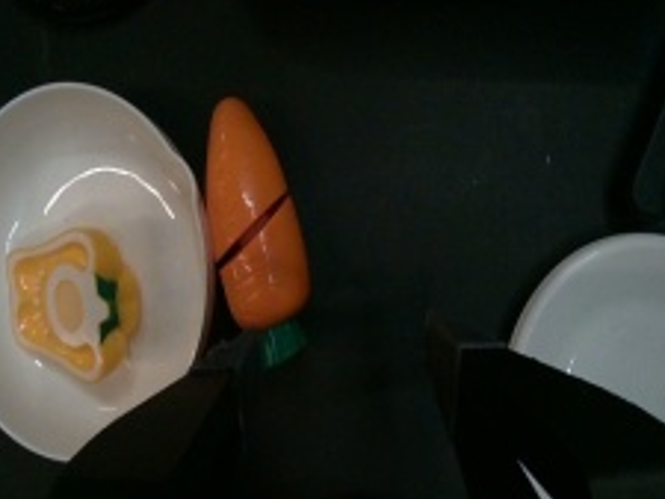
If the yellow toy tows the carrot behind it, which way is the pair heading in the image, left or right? left
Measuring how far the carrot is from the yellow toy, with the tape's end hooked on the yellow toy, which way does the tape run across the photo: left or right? right
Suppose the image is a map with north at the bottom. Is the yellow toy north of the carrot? yes
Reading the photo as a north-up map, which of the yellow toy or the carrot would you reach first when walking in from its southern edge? the yellow toy
